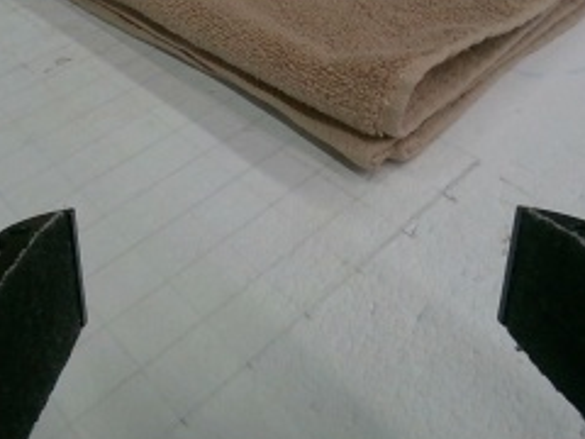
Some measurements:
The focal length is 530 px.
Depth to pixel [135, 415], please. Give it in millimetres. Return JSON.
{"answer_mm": 139}
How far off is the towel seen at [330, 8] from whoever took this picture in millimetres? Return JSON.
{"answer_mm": 235}
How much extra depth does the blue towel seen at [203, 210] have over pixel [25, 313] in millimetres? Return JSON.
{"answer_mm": null}
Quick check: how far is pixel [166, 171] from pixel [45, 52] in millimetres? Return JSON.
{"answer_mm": 117}
